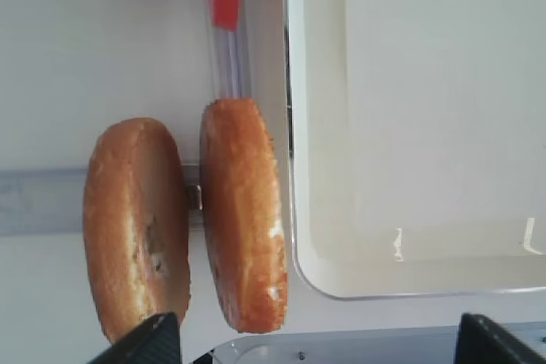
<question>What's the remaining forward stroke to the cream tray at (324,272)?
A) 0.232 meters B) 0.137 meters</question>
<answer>B</answer>
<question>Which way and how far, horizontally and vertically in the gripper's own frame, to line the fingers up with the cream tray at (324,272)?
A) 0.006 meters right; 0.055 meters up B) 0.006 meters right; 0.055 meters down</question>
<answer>B</answer>
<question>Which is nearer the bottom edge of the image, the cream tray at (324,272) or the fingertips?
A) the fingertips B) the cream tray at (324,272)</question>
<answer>A</answer>
